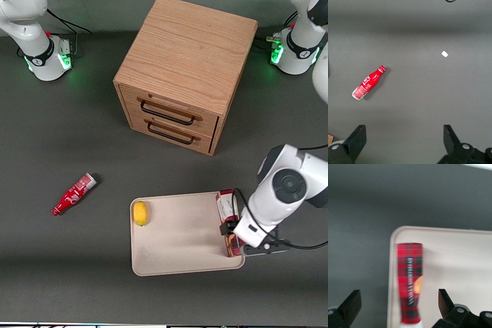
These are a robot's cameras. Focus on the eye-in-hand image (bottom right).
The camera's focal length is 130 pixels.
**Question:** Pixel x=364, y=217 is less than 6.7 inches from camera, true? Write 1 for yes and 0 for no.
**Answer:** 0

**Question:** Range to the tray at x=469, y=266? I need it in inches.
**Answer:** 12.2

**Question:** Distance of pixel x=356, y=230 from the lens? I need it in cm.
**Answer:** 28.3

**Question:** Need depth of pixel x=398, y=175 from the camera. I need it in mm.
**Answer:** 294

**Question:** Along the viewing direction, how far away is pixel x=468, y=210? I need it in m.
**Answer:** 0.312

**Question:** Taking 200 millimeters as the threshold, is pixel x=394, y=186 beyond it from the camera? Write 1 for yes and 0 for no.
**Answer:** 1

